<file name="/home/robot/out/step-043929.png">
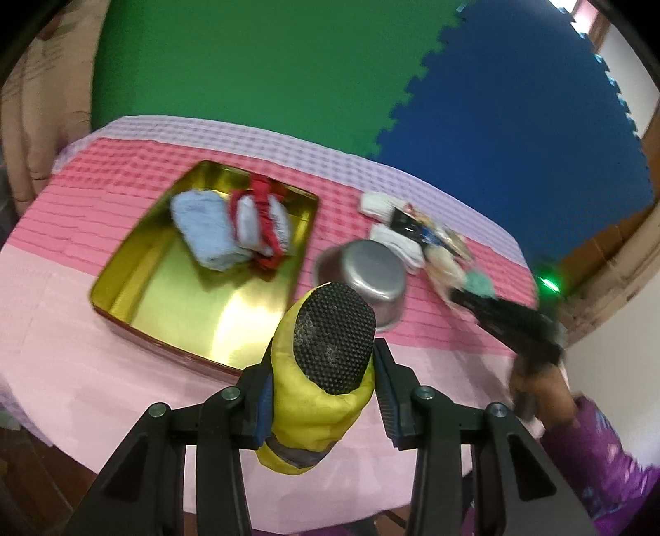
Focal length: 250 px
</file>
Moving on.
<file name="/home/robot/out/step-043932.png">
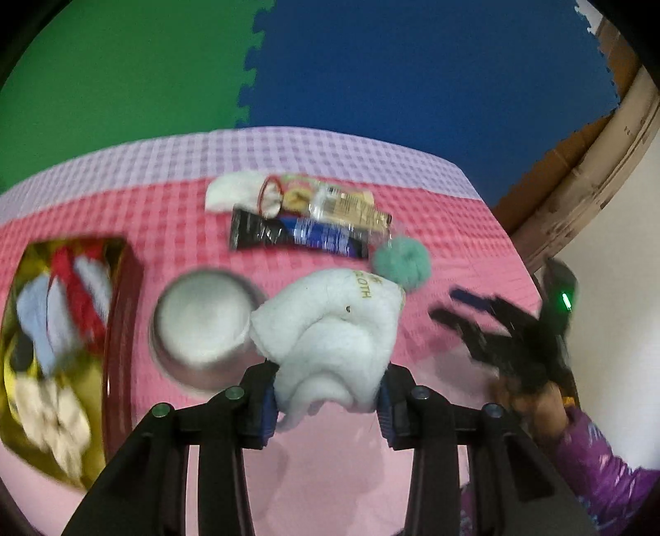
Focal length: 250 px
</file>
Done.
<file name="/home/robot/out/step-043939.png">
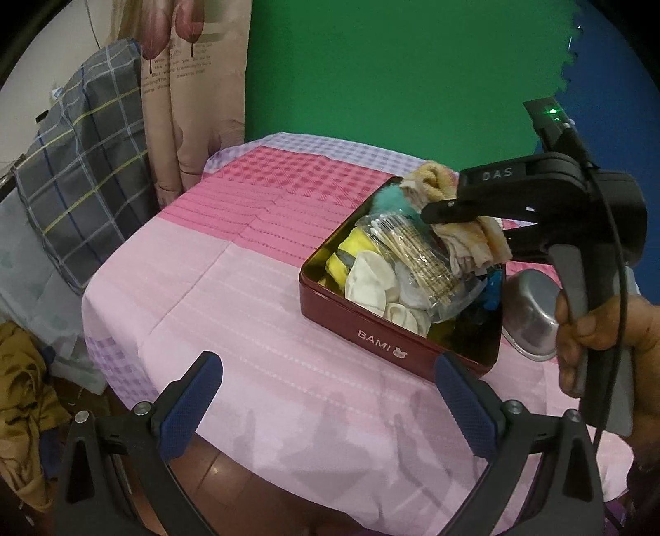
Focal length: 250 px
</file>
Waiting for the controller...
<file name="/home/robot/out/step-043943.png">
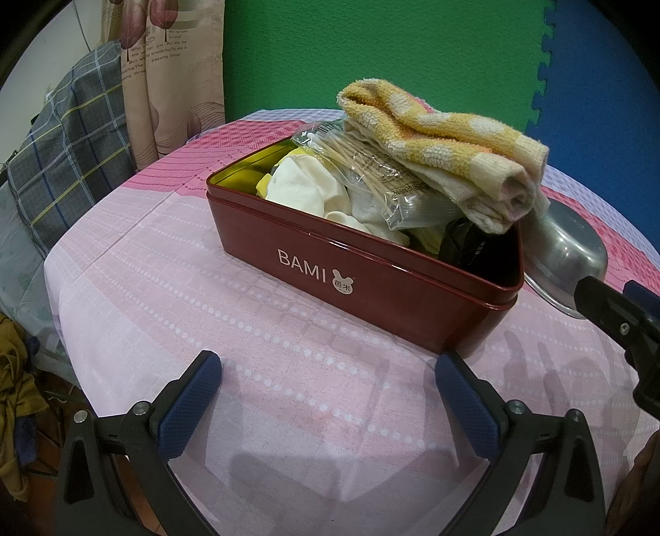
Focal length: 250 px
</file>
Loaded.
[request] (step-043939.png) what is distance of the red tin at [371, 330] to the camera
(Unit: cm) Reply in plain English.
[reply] Along the camera's viewing axis, the red tin at [371, 330] is 18.9 cm out.
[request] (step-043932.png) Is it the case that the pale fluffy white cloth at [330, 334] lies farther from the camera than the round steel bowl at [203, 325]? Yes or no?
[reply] No.
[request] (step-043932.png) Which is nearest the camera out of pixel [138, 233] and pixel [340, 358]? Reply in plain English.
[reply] Depth-wise, of pixel [138, 233] and pixel [340, 358], the nearer is pixel [340, 358].
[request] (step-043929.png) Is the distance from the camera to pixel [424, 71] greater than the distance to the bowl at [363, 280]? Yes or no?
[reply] Yes.
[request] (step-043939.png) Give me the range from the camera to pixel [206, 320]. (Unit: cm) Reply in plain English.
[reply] The scene depth at pixel [206, 320] is 21.9 cm.
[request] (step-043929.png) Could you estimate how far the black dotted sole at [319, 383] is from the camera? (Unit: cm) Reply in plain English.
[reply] The depth of the black dotted sole at [319, 383] is 9.1 cm.
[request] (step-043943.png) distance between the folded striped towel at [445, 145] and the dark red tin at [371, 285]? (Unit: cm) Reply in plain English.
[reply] The distance of the folded striped towel at [445, 145] from the dark red tin at [371, 285] is about 6.6 cm.
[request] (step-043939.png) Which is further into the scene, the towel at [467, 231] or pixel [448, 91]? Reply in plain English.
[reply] Measured from the camera, the farther of the towel at [467, 231] and pixel [448, 91] is pixel [448, 91].
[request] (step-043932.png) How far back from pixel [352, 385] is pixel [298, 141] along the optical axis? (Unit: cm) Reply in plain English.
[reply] Pixel [298, 141] sits deeper in the scene than pixel [352, 385], by 30.8 cm.
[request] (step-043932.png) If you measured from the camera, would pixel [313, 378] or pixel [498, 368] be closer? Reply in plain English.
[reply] Of pixel [313, 378] and pixel [498, 368], nearest the camera position is pixel [313, 378].
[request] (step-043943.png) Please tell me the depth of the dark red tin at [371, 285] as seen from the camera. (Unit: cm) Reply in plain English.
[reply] Measured from the camera, the dark red tin at [371, 285] is 10.5 cm away.
